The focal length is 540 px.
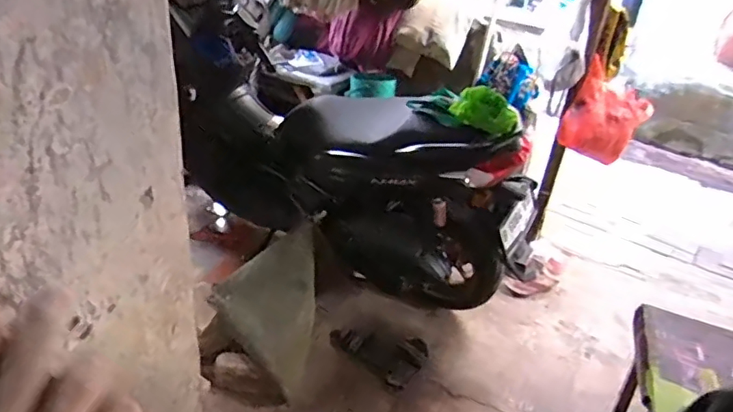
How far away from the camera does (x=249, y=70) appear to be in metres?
2.106

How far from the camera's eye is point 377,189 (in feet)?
5.779

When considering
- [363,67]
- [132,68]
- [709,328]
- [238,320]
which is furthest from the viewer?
[363,67]

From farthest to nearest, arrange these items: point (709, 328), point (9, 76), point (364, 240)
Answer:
point (364, 240), point (709, 328), point (9, 76)

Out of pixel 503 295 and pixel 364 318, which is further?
pixel 503 295

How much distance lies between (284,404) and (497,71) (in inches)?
65.74

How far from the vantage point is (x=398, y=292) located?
6.764 feet

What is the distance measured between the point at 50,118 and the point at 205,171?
212.7 cm

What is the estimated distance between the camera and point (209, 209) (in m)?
2.508

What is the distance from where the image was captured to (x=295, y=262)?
1966 mm

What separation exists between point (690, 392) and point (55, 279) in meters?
1.414

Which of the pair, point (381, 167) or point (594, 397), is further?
point (594, 397)

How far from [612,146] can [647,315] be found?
2.802 ft

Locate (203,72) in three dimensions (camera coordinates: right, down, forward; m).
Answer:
(-0.637, -0.521, 2.117)

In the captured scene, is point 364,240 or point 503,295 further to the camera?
point 503,295

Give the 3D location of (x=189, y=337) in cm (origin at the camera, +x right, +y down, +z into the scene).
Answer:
(-12.1, 9.0, 37.0)

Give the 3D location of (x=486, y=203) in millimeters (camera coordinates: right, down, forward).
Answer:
(364, -7, 1651)

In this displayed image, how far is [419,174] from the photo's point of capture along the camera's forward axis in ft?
5.402

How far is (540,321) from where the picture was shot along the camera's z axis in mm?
2188

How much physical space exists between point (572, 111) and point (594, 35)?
283 mm

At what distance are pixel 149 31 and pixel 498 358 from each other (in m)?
1.904

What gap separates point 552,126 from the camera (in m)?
2.759

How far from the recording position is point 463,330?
2.041 meters
